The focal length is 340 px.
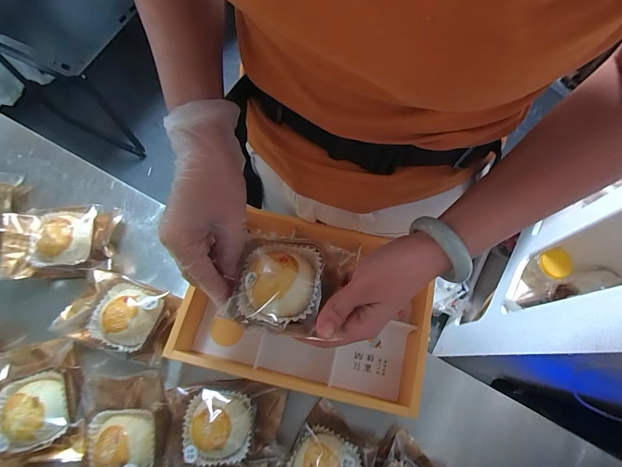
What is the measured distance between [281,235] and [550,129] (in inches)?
11.73

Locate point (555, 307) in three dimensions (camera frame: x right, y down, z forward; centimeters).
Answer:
(45.3, 13.7, 59.6)

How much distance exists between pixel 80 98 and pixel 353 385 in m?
1.70

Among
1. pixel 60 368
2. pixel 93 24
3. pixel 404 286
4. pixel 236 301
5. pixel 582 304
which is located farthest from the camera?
pixel 93 24

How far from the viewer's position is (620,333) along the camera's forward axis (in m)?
0.42

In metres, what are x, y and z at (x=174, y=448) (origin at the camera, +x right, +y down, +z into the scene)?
(-0.135, 0.215, 0.339)

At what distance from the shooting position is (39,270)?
41.3cm

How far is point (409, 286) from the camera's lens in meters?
0.24

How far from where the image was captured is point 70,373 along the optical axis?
36.2 cm

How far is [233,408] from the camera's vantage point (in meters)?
0.34

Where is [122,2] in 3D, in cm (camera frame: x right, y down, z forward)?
(-63.0, -77.4, 121.1)

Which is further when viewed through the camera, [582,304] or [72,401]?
[582,304]

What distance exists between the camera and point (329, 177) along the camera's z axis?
30.6cm

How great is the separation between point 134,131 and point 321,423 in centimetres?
142.1

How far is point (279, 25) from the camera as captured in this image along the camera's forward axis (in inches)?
8.12

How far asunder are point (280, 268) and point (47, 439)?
0.31m

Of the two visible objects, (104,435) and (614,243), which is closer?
(104,435)

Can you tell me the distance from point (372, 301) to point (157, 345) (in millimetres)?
256

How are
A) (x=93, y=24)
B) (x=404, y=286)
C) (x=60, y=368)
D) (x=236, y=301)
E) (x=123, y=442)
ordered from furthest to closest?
(x=93, y=24), (x=60, y=368), (x=123, y=442), (x=236, y=301), (x=404, y=286)

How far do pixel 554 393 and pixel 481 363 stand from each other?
0.18 m

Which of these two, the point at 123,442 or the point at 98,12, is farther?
the point at 98,12

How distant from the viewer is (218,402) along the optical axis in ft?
1.12

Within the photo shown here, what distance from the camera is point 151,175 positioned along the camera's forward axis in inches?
59.51
